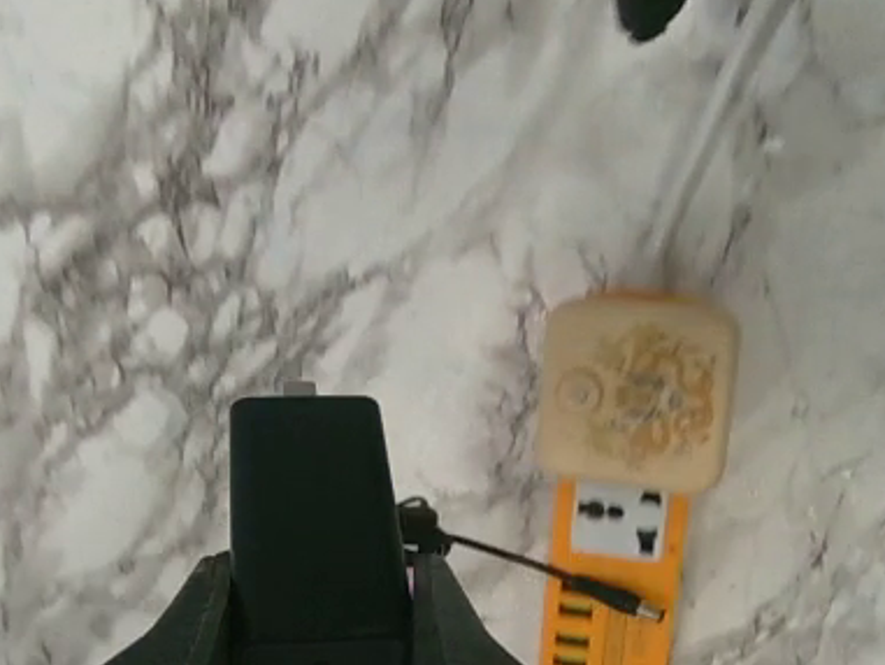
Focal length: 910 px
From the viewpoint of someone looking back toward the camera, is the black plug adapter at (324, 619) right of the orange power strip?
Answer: yes
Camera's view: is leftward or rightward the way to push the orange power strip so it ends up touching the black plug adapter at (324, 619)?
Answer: leftward
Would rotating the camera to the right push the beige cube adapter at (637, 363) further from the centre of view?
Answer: no
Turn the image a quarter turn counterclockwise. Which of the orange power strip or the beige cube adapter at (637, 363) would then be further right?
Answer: the orange power strip
